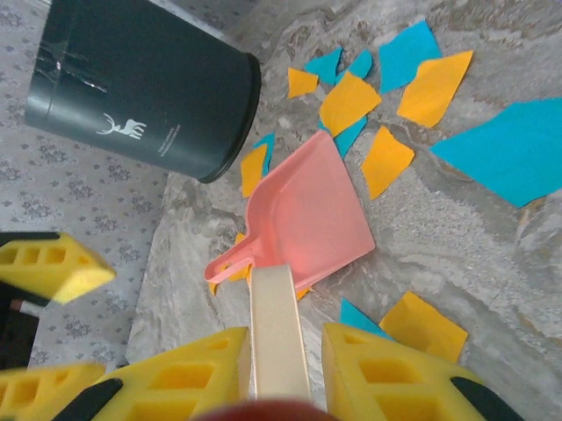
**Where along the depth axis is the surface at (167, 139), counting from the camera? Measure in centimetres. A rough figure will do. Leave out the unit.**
47

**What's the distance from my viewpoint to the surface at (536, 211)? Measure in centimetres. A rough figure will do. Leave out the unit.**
19

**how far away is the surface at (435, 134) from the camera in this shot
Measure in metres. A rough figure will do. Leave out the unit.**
0.26

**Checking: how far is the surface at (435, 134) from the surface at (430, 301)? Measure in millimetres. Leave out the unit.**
124

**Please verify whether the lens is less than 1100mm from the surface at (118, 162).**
Yep

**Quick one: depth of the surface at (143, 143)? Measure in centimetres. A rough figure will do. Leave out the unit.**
47

